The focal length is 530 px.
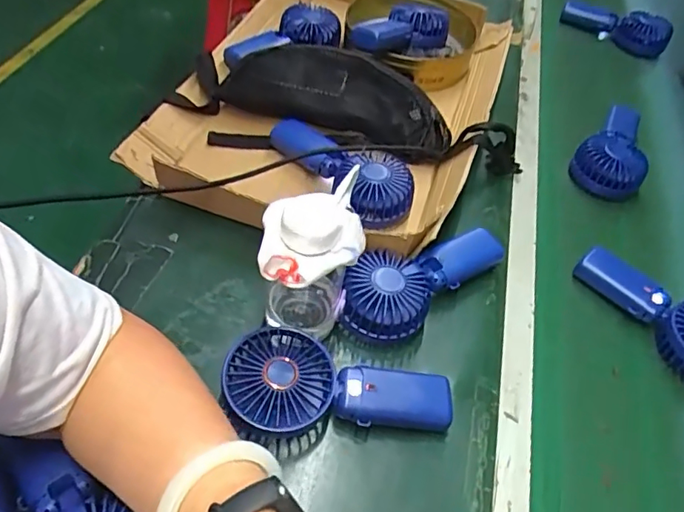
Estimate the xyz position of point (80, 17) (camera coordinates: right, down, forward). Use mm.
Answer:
(-886, -809, 1795)

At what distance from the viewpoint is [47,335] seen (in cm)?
30.4

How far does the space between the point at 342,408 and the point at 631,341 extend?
333 mm

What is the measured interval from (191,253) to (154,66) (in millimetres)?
1423

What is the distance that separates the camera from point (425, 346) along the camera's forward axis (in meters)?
0.504

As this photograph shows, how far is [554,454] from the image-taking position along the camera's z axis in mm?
602

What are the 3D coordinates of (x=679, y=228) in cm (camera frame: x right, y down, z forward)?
(50.1, -4.1, 78.7)

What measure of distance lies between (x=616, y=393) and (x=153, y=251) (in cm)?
50.5

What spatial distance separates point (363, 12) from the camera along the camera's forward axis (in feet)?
2.718

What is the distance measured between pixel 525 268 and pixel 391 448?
0.253 m

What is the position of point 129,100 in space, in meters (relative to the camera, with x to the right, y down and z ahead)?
(-0.710, -0.520, 1.768)

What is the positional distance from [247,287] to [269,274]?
13.4cm

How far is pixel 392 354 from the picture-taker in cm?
48.2

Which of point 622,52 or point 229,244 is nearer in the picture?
point 229,244

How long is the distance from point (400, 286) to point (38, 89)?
5.870 ft

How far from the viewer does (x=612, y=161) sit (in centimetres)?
64.6

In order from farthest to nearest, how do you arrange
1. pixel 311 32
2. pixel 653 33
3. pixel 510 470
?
pixel 653 33, pixel 311 32, pixel 510 470

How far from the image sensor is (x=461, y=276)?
51.7 cm

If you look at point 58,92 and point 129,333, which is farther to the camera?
point 58,92

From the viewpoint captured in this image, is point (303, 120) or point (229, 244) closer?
point (229, 244)

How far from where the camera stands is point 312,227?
0.375 m

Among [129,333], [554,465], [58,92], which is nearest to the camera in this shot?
[129,333]

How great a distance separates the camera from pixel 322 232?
372mm
